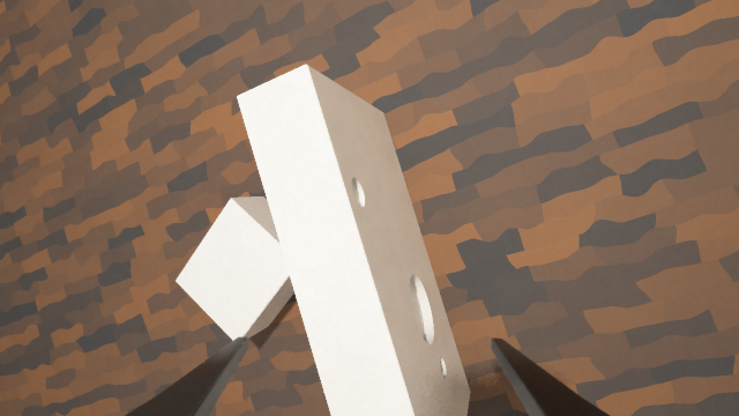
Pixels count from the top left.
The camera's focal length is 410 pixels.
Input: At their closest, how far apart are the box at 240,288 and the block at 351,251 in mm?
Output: 39
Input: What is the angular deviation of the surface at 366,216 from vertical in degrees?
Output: 0
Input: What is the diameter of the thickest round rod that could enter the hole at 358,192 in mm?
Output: 15
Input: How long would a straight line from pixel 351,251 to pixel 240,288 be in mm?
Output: 147
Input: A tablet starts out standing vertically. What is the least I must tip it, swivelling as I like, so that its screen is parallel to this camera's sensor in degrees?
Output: 72
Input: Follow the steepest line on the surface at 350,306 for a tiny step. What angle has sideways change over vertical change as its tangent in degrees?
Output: 90
